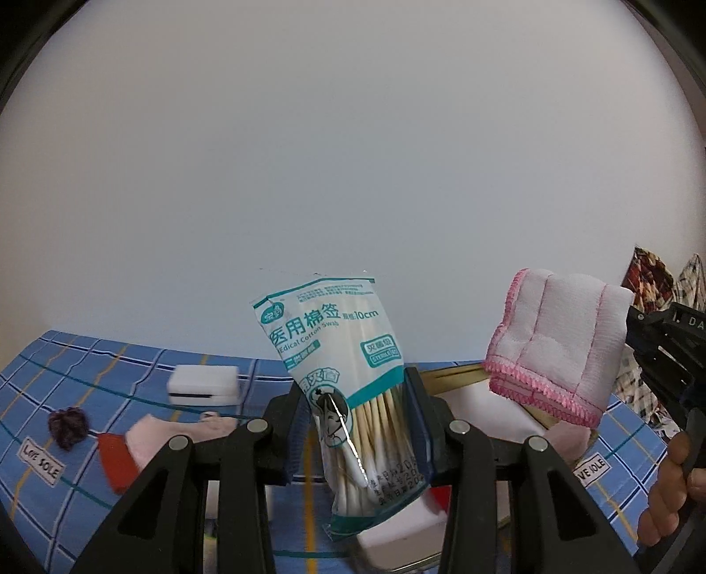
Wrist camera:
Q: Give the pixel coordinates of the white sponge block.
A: (203,384)
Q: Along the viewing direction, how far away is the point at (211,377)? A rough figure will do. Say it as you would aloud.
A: Eleven inches.
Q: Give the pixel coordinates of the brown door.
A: Can't see any brown door.
